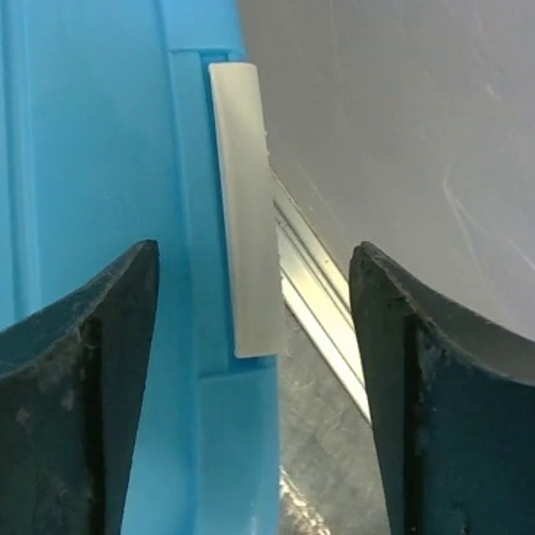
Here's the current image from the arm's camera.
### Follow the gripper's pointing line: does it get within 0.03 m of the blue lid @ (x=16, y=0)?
no

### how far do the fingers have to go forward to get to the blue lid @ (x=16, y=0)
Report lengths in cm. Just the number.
5.6

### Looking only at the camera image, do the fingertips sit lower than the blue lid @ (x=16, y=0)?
yes

